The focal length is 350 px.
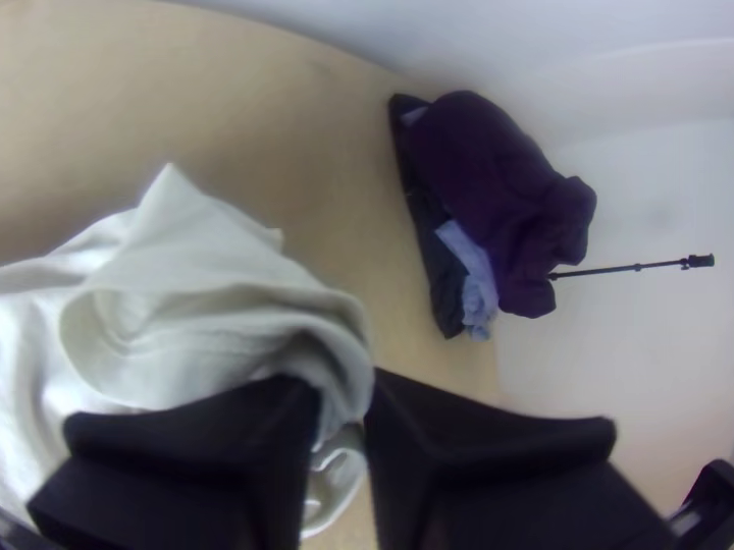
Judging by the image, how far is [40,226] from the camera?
0.419 ft

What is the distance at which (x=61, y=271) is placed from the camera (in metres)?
0.135

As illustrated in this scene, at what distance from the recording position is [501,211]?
0.353 metres

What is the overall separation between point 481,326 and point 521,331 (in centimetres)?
99.5

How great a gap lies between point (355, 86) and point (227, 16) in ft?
0.549

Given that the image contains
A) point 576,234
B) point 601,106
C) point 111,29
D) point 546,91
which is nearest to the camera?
point 111,29

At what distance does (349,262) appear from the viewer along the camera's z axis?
31.7 cm

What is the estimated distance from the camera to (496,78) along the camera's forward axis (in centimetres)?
68.9

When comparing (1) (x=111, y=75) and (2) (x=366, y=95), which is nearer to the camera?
(1) (x=111, y=75)

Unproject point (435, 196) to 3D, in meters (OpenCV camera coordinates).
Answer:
(0.077, -0.088, 0.381)

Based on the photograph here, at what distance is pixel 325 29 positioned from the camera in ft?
1.387

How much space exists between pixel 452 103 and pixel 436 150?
7.8 centimetres

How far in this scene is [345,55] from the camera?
1.167ft

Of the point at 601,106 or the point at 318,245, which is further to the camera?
the point at 601,106

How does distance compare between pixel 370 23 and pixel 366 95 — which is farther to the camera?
pixel 370 23

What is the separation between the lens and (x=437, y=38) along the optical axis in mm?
501

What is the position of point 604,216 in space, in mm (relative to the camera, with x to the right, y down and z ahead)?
(1069, -264, 1304)

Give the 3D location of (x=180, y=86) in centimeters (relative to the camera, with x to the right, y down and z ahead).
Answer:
(-13.1, -13.9, 20.1)

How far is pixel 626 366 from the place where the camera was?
103.7 cm

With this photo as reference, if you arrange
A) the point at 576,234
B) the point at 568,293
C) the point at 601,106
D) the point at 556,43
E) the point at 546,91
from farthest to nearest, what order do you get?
the point at 568,293
the point at 601,106
the point at 546,91
the point at 556,43
the point at 576,234

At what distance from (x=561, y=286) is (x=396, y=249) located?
1.032 metres

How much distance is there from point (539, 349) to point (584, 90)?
3.117 ft

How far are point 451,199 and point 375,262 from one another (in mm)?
108
